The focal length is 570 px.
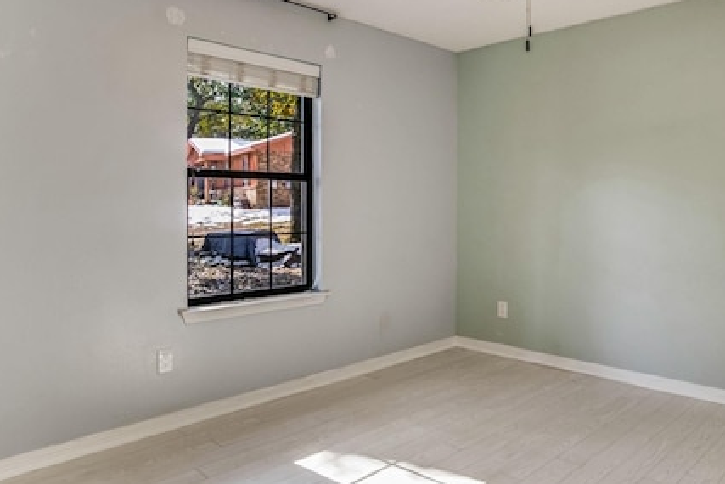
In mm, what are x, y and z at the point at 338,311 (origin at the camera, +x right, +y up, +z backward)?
(-145, -457, -3819)

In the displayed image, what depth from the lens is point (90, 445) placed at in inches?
112

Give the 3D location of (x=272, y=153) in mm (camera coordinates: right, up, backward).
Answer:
(-541, 547, -3531)

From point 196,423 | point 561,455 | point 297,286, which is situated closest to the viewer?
point 561,455

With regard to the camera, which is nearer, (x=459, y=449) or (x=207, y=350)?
(x=459, y=449)

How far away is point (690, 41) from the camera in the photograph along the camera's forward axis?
3161 millimetres

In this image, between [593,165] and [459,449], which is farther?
[593,165]

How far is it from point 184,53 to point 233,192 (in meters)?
0.79

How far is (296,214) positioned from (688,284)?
2460mm

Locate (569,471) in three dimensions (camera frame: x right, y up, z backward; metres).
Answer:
(0.90, -0.99, -2.41)

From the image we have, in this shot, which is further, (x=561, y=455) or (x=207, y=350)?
(x=207, y=350)

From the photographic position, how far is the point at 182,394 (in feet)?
10.3

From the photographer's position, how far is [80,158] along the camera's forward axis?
2767 mm

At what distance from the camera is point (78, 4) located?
273cm

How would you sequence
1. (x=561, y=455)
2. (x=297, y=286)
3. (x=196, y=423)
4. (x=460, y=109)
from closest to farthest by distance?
1. (x=561, y=455)
2. (x=196, y=423)
3. (x=297, y=286)
4. (x=460, y=109)

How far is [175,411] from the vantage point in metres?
3.11

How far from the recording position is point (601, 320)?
3.66 m

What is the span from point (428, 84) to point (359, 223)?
127 centimetres

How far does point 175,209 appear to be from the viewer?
121 inches

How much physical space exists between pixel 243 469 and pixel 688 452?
79.6 inches

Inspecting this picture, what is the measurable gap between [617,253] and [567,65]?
135 centimetres

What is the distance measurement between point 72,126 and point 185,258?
0.83m

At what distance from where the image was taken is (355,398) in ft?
11.3
